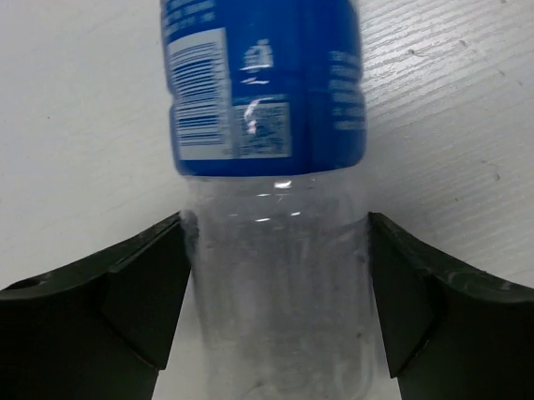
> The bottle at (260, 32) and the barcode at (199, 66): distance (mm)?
18 mm
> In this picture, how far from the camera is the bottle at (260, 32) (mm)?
89 mm
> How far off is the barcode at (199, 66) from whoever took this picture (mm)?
93 mm
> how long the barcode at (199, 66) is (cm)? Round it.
3 cm
